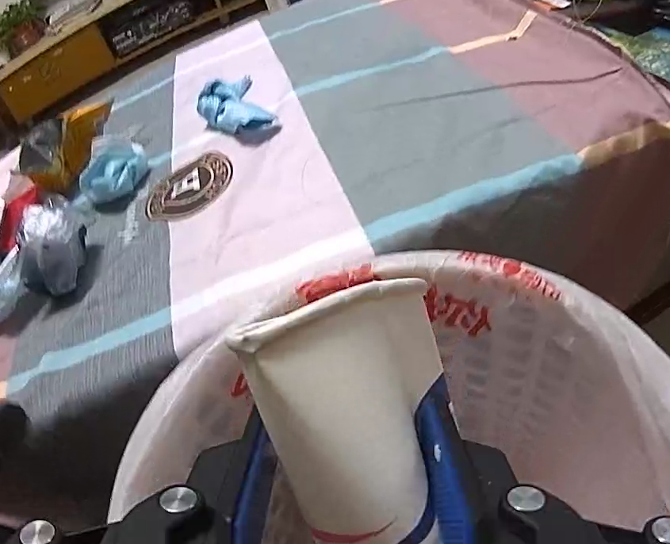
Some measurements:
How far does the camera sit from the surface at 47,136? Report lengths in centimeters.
About 42.1 centimeters
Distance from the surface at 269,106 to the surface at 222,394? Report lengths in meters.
About 0.288 meters
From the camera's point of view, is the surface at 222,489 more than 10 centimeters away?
No
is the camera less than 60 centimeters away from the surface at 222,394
Yes
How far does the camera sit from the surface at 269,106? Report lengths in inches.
About 17.4 inches
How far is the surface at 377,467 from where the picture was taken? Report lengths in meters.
About 0.104 meters
